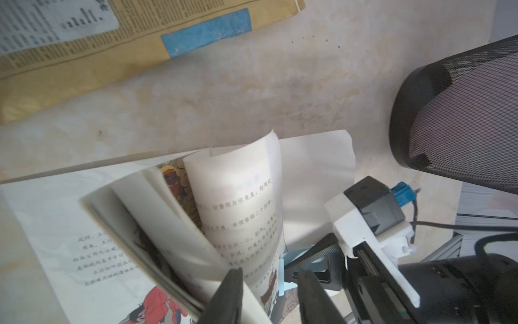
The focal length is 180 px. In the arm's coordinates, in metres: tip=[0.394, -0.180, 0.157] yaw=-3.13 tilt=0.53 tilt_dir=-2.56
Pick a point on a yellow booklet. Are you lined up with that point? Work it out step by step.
Yellow booklet: at (84, 70)
Going straight down, the gripper lands at: (231, 221)
Gap right in the image ≈ -0.095 m
Gap up in the image ≈ 0.112 m
Image right, in the arm's axes = (cos(yaw), sin(yaw)) = (cos(-3.13), sin(-3.13)) = (-1.000, -0.012)
Image up, in the arm's axes = (-sin(yaw), cos(yaw)) = (0.012, -1.000)
Move = gap right × image right + gap up × image up = -0.095 × (-1.000, -0.012) + 0.112 × (0.012, -1.000) = (0.096, -0.111) m
New position = tip + move = (0.394, -0.180) + (0.096, -0.111) = (0.490, -0.291) m
Length of the move = √(0.096² + (-0.111)²) = 0.147 m
Lined up (within 0.02 m)? 0.147 ≥ 0.02, so no
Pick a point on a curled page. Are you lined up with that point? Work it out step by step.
Curled page: at (238, 202)
Going straight down, the gripper lands at: (231, 221)
Gap right in the image ≈ 0.006 m
Gap up in the image ≈ 0.016 m
Image right, in the arm's axes = (cos(yaw), sin(yaw)) = (cos(-3.13), sin(-3.13)) = (-1.000, -0.012)
Image up, in the arm's axes = (-sin(yaw), cos(yaw)) = (0.012, -1.000)
Move = gap right × image right + gap up × image up = 0.006 × (-1.000, -0.012) + 0.016 × (0.012, -1.000) = (-0.006, -0.016) m
New position = tip + move = (0.394, -0.180) + (-0.006, -0.016) = (0.388, -0.196) m
Length of the move = √((-0.006)² + (-0.016)²) = 0.017 m
Lined up (within 0.02 m)? 0.017 < 0.02, so yes
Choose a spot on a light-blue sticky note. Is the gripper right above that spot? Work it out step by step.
Light-blue sticky note: at (292, 255)
Going straight down, the gripper lands at: (231, 221)
Gap right in the image ≈ 0.080 m
Gap up in the image ≈ -0.071 m
Image right, in the arm's axes = (cos(yaw), sin(yaw)) = (cos(-3.13), sin(-3.13)) = (-1.000, -0.012)
Image up, in the arm's axes = (-sin(yaw), cos(yaw)) = (0.012, -1.000)
Move = gap right × image right + gap up × image up = 0.080 × (-1.000, -0.012) + (-0.071) × (0.012, -1.000) = (-0.081, 0.070) m
New position = tip + move = (0.394, -0.180) + (-0.081, 0.070) = (0.313, -0.110) m
Length of the move = √((-0.081)² + 0.070²) = 0.107 m
Lined up (within 0.02 m)? 0.107 ≥ 0.02, so no
